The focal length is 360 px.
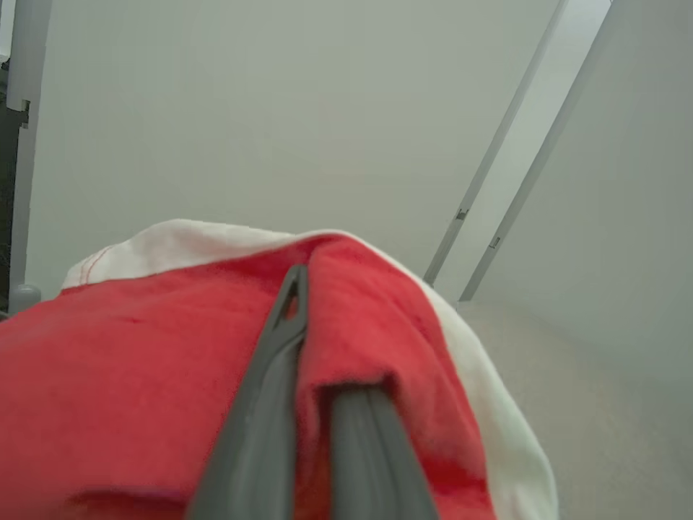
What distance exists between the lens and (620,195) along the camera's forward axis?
874 mm

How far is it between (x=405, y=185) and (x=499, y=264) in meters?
0.47

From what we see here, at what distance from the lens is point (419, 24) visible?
66.8 cm

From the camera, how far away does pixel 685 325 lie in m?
0.70

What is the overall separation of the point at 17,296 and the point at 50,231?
0.11 metres

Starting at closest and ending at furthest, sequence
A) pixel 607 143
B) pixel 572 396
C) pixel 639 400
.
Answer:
pixel 572 396 < pixel 639 400 < pixel 607 143

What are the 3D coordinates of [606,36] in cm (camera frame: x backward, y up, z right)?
(-91.6, 56.9, 66.0)

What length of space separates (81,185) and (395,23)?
1.922 ft

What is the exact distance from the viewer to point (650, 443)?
0.46 m

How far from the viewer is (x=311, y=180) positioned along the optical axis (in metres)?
0.69

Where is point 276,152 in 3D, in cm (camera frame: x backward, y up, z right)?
(-61.2, 18.8, -12.4)

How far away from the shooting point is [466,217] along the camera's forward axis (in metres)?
1.17

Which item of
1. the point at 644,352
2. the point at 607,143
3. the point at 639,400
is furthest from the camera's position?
the point at 607,143

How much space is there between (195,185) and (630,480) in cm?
66.1

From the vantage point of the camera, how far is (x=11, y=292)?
44.6 cm

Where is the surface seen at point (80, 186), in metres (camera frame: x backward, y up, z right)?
(-0.442, 0.099, -0.360)

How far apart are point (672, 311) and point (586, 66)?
65.8 centimetres

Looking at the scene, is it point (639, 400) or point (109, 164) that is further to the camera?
point (639, 400)

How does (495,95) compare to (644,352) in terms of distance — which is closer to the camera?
(644,352)

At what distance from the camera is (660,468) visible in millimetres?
418

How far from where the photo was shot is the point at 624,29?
0.88 meters

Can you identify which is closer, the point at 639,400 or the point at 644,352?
the point at 639,400

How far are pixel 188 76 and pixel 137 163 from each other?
14.0cm
